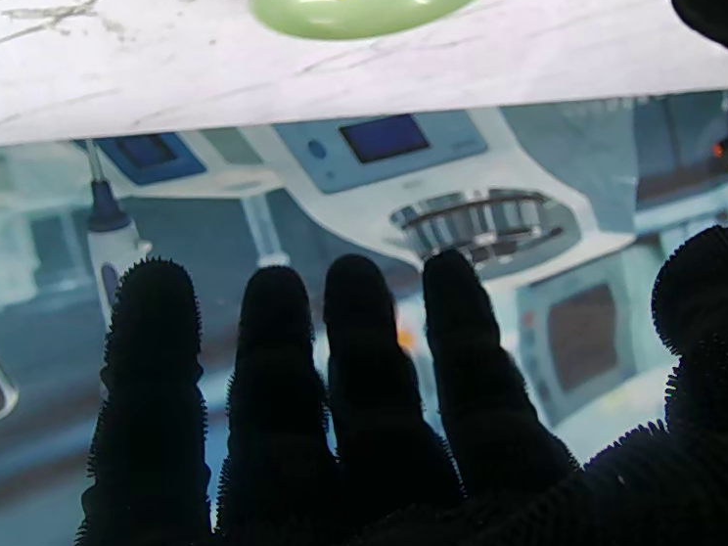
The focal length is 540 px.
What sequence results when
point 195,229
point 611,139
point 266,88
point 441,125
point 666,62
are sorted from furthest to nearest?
point 611,139, point 441,125, point 195,229, point 666,62, point 266,88

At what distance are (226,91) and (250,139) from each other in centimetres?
33.6

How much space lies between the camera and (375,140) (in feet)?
2.53

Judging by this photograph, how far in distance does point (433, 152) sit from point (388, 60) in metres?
0.47

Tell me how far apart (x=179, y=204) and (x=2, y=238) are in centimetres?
17.1

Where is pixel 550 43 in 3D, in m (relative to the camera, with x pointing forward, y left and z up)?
(0.359, -0.131, 0.162)

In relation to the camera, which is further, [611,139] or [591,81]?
[611,139]

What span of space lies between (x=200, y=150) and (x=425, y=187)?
1.033ft

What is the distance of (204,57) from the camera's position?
0.999 feet

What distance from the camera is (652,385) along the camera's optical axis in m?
0.94

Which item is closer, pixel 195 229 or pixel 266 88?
pixel 266 88

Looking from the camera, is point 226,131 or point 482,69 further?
point 226,131

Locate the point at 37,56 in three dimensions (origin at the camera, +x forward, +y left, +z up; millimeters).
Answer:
(271, 155, 104)

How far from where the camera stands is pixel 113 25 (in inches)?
9.84

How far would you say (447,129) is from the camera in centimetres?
82.5

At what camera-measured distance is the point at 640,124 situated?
1002 millimetres

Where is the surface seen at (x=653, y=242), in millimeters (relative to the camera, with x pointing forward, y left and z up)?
(985, -563, 60)

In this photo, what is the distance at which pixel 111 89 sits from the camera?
1.098ft

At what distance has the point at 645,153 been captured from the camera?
1000 mm

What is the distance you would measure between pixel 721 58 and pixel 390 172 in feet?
1.42

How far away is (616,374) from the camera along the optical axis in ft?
2.98

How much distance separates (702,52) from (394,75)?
0.29m

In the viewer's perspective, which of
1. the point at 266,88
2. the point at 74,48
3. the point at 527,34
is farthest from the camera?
the point at 266,88
